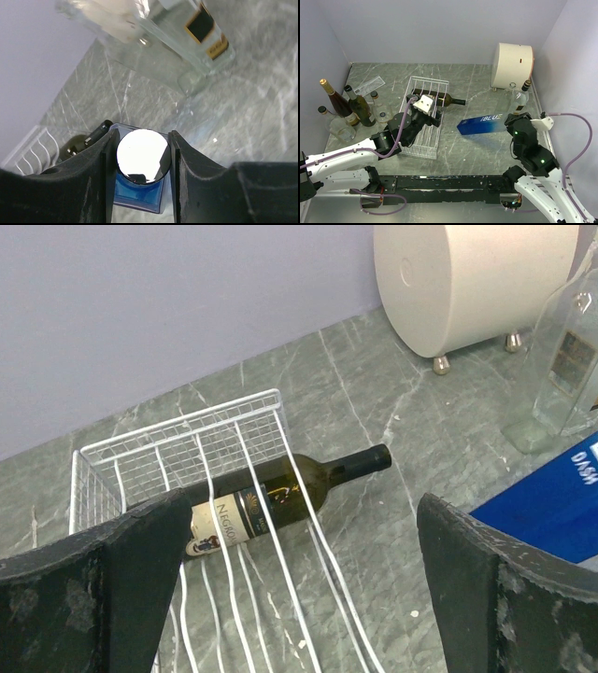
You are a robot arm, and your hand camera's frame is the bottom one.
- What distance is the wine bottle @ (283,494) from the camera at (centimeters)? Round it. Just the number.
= 42
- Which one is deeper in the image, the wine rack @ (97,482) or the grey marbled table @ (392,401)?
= grey marbled table
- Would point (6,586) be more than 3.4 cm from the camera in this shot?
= yep
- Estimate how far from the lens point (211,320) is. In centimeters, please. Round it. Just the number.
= 63
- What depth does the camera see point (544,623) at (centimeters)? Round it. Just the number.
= 6
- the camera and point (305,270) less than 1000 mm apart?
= yep
